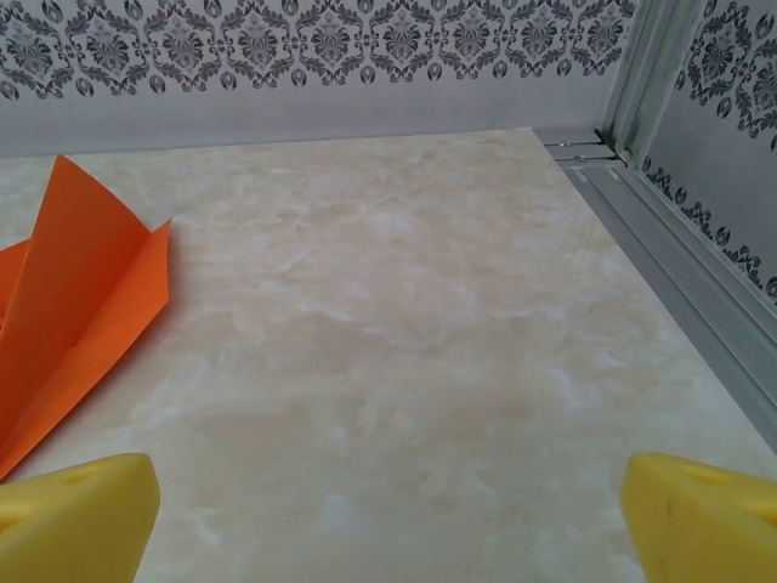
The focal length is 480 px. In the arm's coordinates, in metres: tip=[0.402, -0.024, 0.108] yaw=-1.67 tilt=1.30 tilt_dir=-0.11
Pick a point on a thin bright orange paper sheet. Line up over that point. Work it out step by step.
Thin bright orange paper sheet: pixel (85, 282)
Where the gripper would land: below the picture
Error right in the picture ~ -0.160 m
Error up in the picture ~ 0.150 m
Picture right, in the arm's axes = (cos(yaw), sin(yaw)) = (cos(-1.67), sin(-1.67)) = (-0.099, -0.995)
Picture up, in the arm's axes = (-sin(yaw), cos(yaw)) = (0.995, -0.099)
Move = error right * picture right + error up * picture up = -0.160 * (-0.099, -0.995) + 0.150 * (0.995, -0.099) = (0.165, 0.144) m
Goal = tip + move = (0.402, -0.024) + (0.165, 0.144) = (0.567, 0.120) m
Distance to move = sqrt(0.165**2 + 0.144**2) = 0.219 m
Lined up before moving (within 0.02 m)? 0.219 >= 0.02, so no
